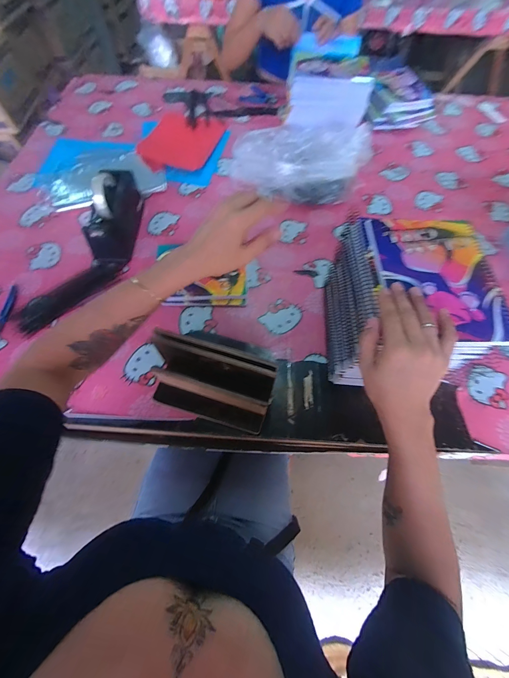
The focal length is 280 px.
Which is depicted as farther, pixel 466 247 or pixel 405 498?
pixel 466 247

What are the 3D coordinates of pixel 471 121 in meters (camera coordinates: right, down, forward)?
(0.740, -0.744, 0.946)

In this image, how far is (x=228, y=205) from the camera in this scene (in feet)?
1.114

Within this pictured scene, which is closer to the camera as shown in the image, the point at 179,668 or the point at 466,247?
the point at 179,668

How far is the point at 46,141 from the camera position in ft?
2.791

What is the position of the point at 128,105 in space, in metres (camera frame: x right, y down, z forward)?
(-0.433, -0.802, 0.950)

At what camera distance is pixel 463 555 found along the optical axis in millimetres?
1163

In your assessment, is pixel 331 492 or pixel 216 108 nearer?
pixel 216 108

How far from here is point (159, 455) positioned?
0.640 metres

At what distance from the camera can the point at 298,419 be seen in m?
0.485

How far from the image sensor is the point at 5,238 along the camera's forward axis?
671 mm

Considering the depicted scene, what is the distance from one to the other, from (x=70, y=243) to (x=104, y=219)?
0.119m

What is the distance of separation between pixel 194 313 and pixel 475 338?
457 millimetres

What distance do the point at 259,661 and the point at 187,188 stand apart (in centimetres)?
87.1

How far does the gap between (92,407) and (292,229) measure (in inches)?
22.84

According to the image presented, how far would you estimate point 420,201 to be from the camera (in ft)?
2.491

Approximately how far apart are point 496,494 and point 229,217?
1689mm

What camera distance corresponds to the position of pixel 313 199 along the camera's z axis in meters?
0.715

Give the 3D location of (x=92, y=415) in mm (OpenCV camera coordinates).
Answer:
(-281, 133, 479)

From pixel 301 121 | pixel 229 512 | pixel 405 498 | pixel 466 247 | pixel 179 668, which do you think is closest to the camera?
pixel 179 668

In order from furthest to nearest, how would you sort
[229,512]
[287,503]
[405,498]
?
[287,503] > [229,512] > [405,498]

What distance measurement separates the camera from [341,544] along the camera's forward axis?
115.3 cm

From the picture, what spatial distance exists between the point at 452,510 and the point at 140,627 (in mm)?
1514
